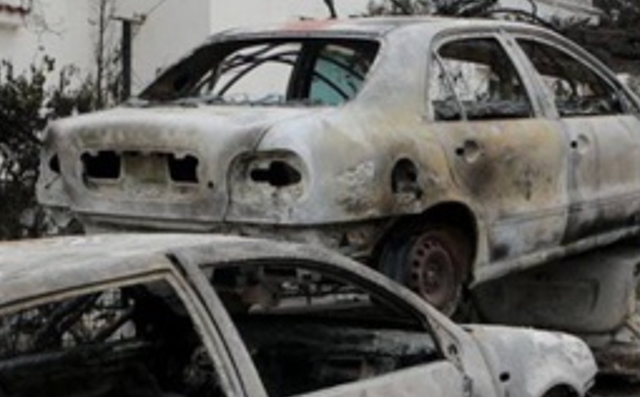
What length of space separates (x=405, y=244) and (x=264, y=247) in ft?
4.94

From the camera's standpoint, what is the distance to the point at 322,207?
490 centimetres

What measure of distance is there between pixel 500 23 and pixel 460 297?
173 centimetres

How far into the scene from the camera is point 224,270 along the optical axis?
395 centimetres

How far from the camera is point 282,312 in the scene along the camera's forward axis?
4.87 m

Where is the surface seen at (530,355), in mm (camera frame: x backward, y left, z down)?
(-4828, -895, 663)

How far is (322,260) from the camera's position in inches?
161

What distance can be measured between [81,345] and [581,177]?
10.3 ft

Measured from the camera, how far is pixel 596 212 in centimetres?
645

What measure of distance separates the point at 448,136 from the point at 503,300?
1990 mm

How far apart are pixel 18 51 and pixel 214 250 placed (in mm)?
10588

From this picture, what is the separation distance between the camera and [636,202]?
22.4ft

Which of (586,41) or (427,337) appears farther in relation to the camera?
(586,41)

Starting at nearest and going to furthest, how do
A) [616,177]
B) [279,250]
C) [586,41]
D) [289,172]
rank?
[279,250] → [289,172] → [616,177] → [586,41]

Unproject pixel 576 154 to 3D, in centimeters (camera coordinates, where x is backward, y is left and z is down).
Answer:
(-626, -142, -24)

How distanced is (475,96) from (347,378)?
2.10 meters

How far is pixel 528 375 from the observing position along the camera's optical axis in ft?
15.6

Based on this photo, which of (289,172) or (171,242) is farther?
(289,172)

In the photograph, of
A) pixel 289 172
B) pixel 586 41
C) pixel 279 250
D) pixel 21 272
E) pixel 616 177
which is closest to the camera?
pixel 21 272

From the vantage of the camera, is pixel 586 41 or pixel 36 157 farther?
pixel 586 41

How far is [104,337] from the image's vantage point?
4461mm

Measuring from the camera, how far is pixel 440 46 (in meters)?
5.83

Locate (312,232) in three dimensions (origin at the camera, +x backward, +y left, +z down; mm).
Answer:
(-4951, 32, 146)
